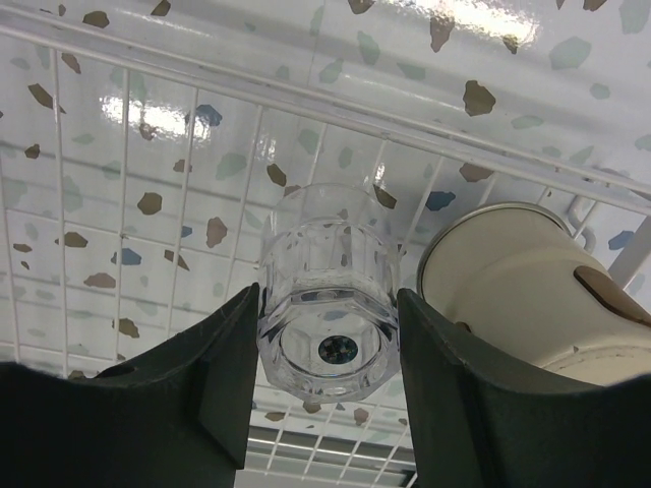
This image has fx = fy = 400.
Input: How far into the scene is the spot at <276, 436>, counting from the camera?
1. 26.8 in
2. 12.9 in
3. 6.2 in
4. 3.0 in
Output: 2
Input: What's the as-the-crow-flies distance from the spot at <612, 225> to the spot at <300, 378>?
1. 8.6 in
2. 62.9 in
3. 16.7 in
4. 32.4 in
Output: 1
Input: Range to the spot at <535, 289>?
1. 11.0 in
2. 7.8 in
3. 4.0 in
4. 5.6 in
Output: 4
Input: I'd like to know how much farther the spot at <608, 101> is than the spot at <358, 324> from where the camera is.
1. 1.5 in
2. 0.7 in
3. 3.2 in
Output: 3
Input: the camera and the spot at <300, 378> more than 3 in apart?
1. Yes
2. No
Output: 1
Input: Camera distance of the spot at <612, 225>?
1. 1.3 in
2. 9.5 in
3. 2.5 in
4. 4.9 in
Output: 2
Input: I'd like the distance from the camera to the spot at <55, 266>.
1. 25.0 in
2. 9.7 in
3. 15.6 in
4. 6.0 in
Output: 2
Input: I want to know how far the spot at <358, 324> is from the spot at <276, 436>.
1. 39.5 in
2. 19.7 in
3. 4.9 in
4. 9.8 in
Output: 4
